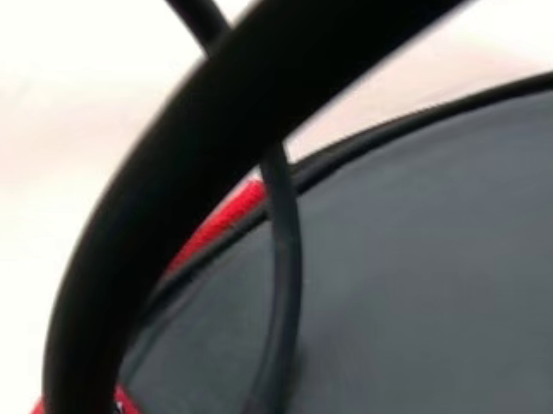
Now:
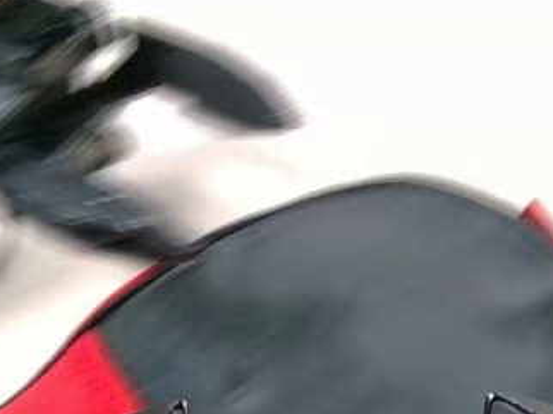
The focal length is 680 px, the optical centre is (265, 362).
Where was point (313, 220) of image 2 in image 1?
[478, 107]
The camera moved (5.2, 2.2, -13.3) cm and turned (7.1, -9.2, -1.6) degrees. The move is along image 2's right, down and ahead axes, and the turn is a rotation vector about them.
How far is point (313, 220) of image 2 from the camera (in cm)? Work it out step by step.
In image 1: (478, 107)
Lens distortion: small
Corrected for the turn = (478, 107) rotated by (-7.1, 9.2, 1.6) degrees = (601, 194)
Disparity in x = 601 - 313 = 288 px
Pixels from centre = 601 - 265 = 336 px
Depth = (focal length * move right - pixels from centre * move ahead) / disparity = (680 * 5.2 - 336 * (-13.3)) / 288 = (3536 - (-4468.8)) / 288 = 8004.8 / 288 = 27.8 cm
